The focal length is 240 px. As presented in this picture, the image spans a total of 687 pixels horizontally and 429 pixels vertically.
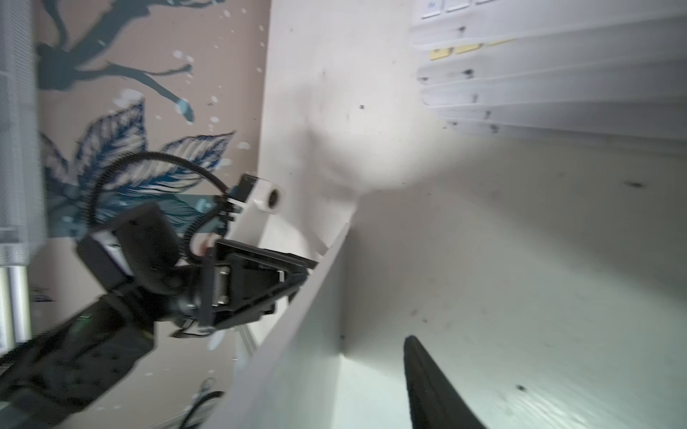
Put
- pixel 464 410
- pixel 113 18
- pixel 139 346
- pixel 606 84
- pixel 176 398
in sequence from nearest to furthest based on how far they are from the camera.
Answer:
pixel 464 410
pixel 606 84
pixel 139 346
pixel 113 18
pixel 176 398

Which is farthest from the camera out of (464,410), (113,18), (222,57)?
(222,57)

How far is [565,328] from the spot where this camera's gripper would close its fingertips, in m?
0.120

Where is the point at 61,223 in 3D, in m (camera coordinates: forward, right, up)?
(0.430, -0.500, -0.020)

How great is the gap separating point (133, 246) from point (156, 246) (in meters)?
0.017

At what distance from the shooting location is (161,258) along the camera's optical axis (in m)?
0.237

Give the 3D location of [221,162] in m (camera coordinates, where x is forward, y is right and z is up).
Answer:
(0.551, -0.275, 0.104)

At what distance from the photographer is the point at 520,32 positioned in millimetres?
109

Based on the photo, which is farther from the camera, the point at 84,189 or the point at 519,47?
the point at 84,189

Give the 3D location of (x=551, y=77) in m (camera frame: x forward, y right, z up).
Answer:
(0.106, 0.092, 0.055)

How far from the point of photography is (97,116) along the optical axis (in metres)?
0.422

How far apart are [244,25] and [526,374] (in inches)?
26.16

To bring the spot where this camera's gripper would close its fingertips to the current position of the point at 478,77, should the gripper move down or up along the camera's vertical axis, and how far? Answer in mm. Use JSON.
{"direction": "up", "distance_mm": 114}

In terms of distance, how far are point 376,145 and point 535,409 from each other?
207mm

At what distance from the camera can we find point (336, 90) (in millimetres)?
288

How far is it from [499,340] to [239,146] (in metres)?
0.576

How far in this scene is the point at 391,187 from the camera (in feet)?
0.725

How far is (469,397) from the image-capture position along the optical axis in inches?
6.43

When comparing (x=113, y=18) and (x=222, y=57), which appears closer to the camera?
(x=113, y=18)

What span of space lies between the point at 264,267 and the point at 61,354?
180mm

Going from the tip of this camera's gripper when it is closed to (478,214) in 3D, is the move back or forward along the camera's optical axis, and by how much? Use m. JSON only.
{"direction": "forward", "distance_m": 0.065}

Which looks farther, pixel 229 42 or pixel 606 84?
pixel 229 42

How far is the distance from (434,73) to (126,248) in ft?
0.920

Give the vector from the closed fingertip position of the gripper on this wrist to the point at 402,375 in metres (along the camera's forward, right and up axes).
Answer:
(0.113, 0.052, -0.081)

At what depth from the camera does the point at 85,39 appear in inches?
15.46

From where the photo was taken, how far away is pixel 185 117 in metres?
0.493

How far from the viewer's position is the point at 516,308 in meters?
0.143
